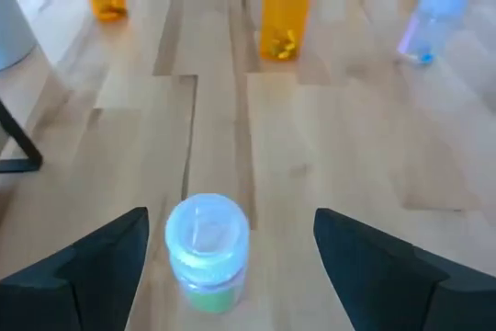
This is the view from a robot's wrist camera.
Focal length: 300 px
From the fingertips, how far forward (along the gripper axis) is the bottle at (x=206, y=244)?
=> Roughly 6 mm ahead of the tips.
